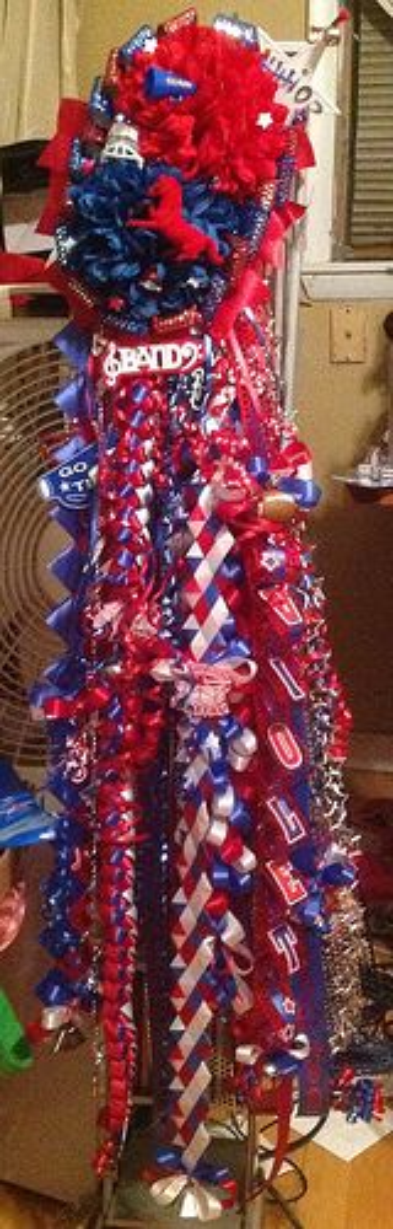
| max dimension of the braided ribbon at pixel (x=200, y=832) (meters) | 0.76 |
